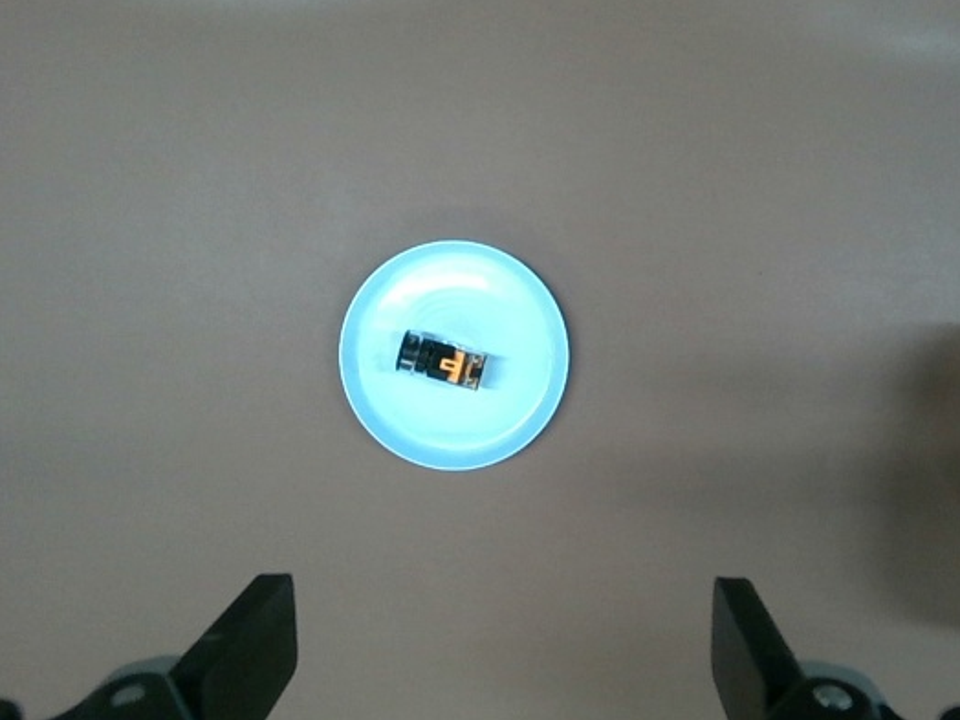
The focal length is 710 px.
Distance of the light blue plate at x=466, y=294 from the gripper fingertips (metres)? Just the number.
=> 0.44
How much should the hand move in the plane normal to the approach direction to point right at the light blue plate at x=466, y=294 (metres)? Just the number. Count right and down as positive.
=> (-0.06, -0.07)
